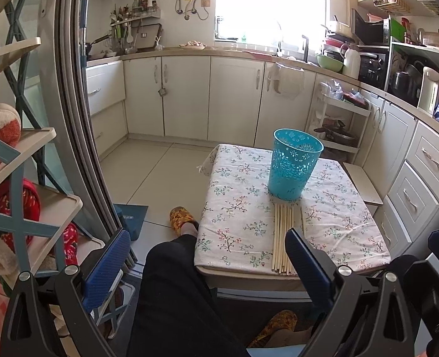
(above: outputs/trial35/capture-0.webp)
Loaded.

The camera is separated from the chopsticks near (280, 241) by 0.385 m.
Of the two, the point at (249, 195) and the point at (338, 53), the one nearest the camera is the point at (249, 195).
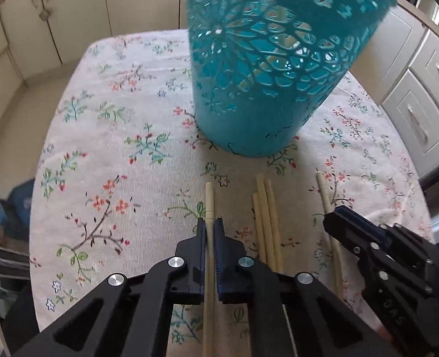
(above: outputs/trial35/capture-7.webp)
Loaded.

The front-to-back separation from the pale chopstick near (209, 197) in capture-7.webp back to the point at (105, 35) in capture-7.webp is 0.540 m.
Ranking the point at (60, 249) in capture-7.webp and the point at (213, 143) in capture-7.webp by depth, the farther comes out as the point at (213, 143) in capture-7.webp.
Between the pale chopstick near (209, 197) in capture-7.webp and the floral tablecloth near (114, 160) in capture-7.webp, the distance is 0.083 m.
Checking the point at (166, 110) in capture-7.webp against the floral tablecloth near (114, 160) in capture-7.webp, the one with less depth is the floral tablecloth near (114, 160) in capture-7.webp.
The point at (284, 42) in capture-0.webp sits 1.411 m from the camera.
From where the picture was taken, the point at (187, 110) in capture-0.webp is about 1.391 m away.
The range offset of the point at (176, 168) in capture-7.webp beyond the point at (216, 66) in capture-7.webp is 0.052 m.
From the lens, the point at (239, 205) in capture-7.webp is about 0.141 m away.
